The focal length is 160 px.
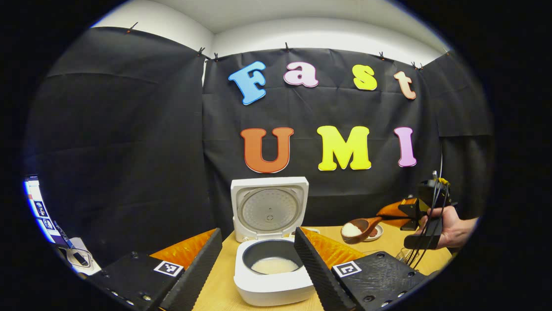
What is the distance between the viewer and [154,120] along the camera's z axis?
0.59 m

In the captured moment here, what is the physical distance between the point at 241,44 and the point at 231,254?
5.030 ft

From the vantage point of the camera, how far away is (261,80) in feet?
2.99

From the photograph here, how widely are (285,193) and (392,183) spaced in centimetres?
82.1

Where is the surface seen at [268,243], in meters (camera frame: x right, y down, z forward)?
(-0.021, 0.340, 0.463)

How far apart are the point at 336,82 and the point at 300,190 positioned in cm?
84.3

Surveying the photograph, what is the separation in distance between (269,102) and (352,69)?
2.163 ft

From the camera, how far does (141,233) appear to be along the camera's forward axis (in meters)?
0.45

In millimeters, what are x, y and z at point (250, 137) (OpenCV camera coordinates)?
(-153, -123, 925)

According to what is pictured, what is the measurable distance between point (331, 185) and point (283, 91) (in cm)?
70.1

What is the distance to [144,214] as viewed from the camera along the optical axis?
0.50m

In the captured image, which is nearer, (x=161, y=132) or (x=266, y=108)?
(x=161, y=132)

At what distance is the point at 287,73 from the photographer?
89.1 centimetres

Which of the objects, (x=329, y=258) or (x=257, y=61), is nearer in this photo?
(x=329, y=258)

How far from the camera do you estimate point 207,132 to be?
3.010 ft

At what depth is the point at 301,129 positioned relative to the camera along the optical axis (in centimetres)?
90.6

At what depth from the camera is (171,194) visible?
2.202 feet

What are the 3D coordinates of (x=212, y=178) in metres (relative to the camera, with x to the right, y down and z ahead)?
(-0.397, 0.159, 0.923)

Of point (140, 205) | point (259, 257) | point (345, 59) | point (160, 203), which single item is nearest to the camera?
point (259, 257)

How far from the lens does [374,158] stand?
0.85m

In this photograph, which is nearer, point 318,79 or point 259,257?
point 259,257

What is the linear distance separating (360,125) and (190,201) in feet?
3.75

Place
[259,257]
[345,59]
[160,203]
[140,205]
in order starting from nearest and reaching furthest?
[259,257], [140,205], [160,203], [345,59]
